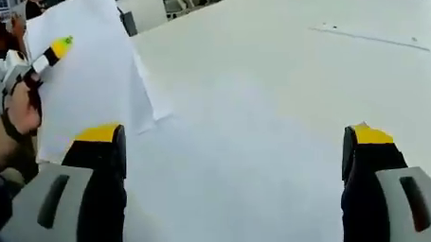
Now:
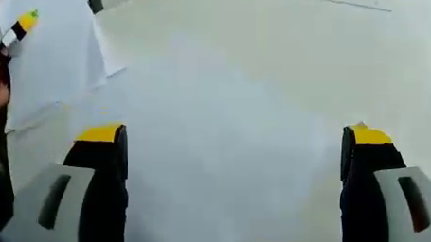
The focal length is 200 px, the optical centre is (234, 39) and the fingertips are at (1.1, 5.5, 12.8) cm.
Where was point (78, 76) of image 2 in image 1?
[119, 112]
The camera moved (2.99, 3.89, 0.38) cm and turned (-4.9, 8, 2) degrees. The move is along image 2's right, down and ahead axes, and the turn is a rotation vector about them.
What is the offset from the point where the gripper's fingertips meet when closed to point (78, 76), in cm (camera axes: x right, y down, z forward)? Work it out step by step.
Same point in image 1: (119, 112)
Lens distortion: too large to triangulate
Depth: about 21.5 cm
Right of the camera: about -22.0 cm
Down from the camera: about 5.1 cm
From the fingertips = (right, down, depth) - fingertips = (-22.0, 5.1, 21.5) - (1.1, 5.5, 12.8) = (-23.1, -0.4, 8.7) cm
Is that point where the fingertips would close? no
